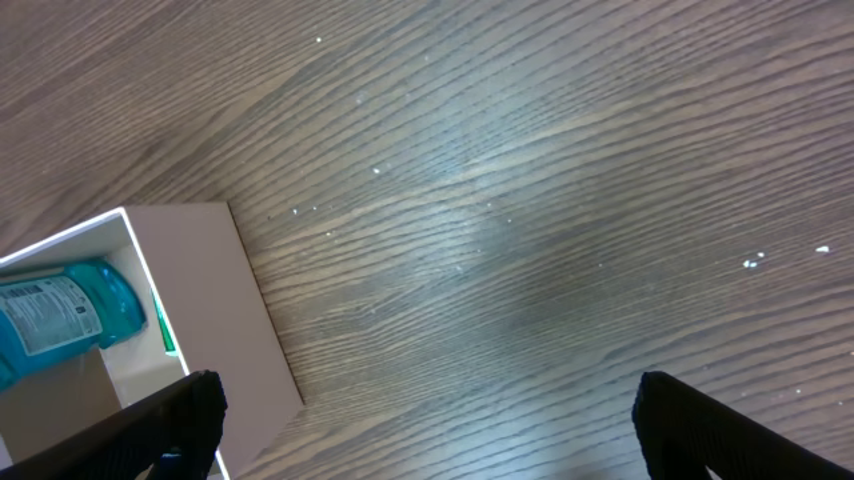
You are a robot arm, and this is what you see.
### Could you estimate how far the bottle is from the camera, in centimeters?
33.4 centimeters.

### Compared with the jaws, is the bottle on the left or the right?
Left.

